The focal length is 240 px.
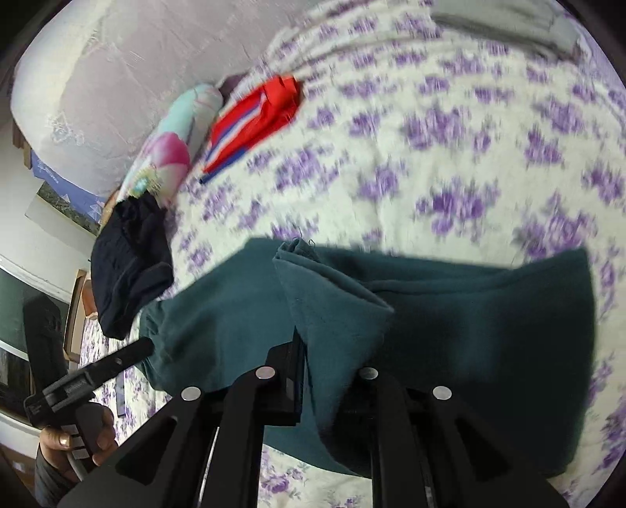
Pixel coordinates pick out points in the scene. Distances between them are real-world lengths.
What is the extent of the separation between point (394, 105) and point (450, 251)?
0.191 meters

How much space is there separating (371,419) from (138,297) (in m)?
0.424

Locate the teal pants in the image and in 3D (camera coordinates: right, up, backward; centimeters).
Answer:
(450,328), at (7.8, -3.6, -11.9)

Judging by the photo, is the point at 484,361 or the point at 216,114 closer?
the point at 484,361

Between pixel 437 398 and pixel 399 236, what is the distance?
0.123 m

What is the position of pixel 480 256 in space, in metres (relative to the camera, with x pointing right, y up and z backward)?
(0.107, 0.006, -0.128)

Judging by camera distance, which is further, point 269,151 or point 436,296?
point 269,151

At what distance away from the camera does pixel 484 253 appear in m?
0.127

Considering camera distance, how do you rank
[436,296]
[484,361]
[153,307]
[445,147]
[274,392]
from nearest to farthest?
[274,392], [484,361], [436,296], [445,147], [153,307]

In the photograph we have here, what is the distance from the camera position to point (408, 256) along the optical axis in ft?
0.512

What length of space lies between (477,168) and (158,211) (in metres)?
0.491

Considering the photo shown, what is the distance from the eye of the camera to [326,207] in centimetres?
21.1

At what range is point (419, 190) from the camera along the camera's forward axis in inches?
6.67

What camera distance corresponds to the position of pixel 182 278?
321 millimetres

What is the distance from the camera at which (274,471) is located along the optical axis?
13.6 centimetres

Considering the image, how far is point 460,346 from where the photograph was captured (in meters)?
0.112

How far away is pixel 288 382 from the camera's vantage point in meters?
0.079

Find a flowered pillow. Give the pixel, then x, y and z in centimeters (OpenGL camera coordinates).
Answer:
(172, 145), at (-32.0, 27.4, -42.7)

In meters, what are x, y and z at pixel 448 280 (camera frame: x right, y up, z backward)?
(0.081, -0.009, -0.129)
